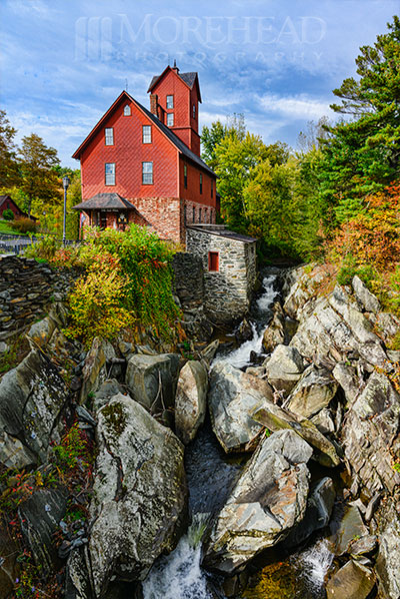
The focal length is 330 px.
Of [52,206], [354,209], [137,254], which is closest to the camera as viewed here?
[137,254]

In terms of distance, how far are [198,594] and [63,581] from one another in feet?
8.52

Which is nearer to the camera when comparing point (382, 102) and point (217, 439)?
point (217, 439)

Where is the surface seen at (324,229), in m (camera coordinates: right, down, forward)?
(7.21, -4.08, 18.84)

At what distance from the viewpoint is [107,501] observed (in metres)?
6.31

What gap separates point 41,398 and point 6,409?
82 centimetres

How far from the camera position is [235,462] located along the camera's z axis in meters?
9.21

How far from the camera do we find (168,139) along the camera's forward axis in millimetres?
20219

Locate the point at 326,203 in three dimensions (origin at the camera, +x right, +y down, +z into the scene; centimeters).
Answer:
(724, -552, 1861)

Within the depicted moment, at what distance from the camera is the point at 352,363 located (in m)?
11.0

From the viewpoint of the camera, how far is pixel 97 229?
1228cm

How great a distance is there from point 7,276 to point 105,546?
21.2 feet

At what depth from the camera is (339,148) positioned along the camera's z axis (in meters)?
15.9

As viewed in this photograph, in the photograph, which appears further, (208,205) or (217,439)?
(208,205)

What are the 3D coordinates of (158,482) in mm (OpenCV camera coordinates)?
(-899, 3975, 7047)

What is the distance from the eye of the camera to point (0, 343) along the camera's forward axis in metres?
7.56

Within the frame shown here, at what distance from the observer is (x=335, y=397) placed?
416 inches

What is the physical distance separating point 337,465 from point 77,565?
6854 millimetres

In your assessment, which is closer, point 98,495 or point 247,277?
point 98,495

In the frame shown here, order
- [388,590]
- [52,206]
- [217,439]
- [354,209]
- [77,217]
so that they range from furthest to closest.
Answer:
1. [52,206]
2. [77,217]
3. [354,209]
4. [217,439]
5. [388,590]

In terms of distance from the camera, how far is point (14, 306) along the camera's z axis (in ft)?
27.2

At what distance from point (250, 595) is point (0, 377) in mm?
6595

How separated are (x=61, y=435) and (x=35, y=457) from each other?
771 millimetres
